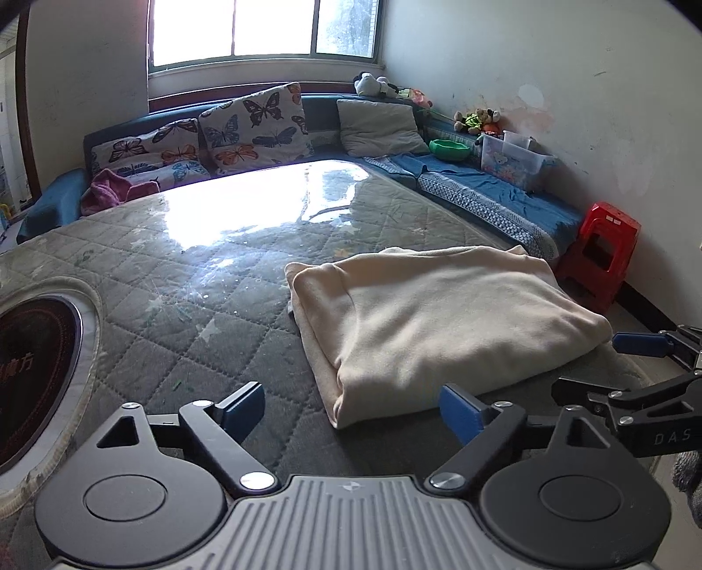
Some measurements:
Quick one: depth of the grey quilted table cover at pixel (176, 307), in cm? Roughly is fine.
26 cm.
How far from the camera would you say the red stool at pixel (601, 250) is, in cm? Roughly is fine.
131 cm.
Guess how far the cream garment at pixel (439, 316) is from the lens. Measure in cm. Roughly is fine.
25 cm.
How far apart are the grey quilted table cover at pixel (176, 307) and point (205, 265) in real space, point to point, in cm? Roughly is fine.
7 cm.
